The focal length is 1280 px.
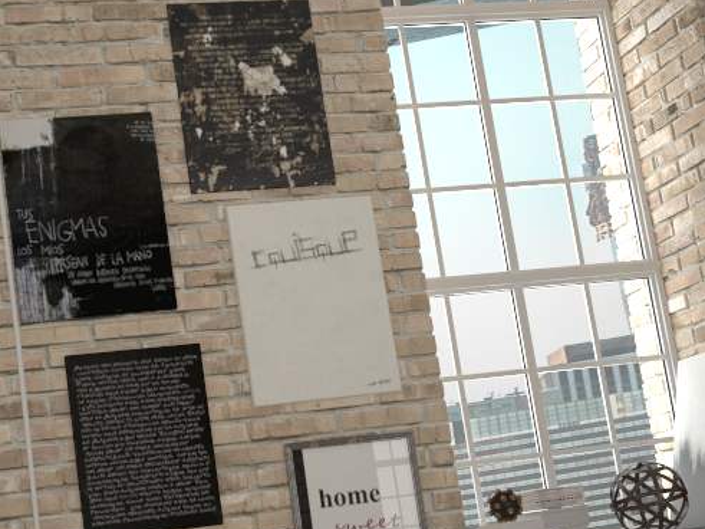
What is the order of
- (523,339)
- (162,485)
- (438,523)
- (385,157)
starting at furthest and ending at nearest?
(523,339) → (385,157) → (438,523) → (162,485)

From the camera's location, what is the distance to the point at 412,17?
617cm

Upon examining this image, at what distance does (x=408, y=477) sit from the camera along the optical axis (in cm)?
487

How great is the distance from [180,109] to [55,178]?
1.88 ft

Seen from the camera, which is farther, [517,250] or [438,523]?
[517,250]

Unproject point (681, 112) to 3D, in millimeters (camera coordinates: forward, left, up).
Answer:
(5966, -1451, 666)

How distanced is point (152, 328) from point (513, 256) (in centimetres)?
197

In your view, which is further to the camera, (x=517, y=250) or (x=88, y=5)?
(x=517, y=250)

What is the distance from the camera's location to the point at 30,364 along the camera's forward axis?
15.0 feet

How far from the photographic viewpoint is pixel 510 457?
5773mm

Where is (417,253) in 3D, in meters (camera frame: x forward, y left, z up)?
(5.13, -0.25, 0.04)

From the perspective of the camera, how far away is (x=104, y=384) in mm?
4602

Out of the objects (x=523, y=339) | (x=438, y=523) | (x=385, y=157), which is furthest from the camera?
(x=523, y=339)

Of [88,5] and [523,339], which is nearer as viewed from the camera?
[88,5]

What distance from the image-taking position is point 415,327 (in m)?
5.05

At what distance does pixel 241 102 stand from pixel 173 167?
1.27 feet

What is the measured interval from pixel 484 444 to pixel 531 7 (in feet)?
6.97

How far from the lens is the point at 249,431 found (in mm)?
4748

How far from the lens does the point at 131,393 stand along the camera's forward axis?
15.2 feet

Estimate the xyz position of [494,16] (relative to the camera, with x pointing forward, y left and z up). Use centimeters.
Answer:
(631, -66, 117)

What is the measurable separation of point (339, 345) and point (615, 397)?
5.55 ft

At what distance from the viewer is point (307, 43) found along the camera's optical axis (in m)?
5.21

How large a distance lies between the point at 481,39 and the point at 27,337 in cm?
280
